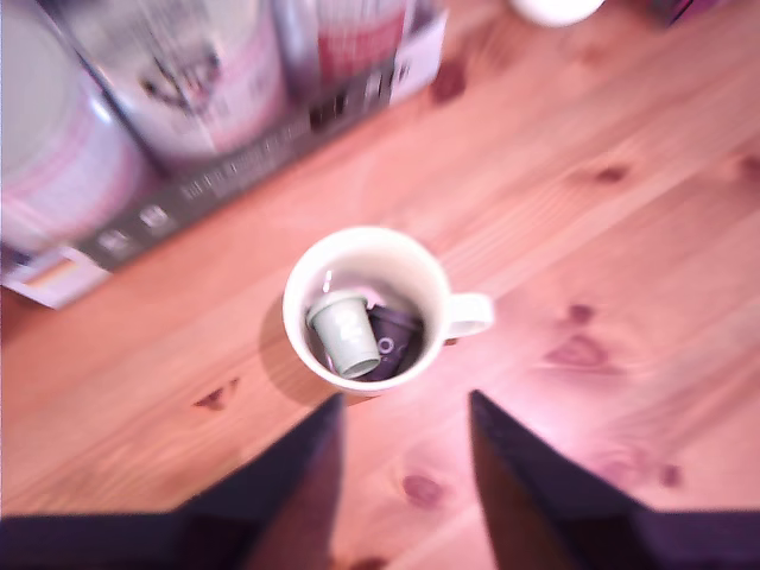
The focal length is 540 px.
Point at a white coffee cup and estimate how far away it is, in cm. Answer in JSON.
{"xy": [378, 254], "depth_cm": 28.7}
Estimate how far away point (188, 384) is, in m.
0.327
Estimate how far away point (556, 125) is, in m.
0.389
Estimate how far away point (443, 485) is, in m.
0.317
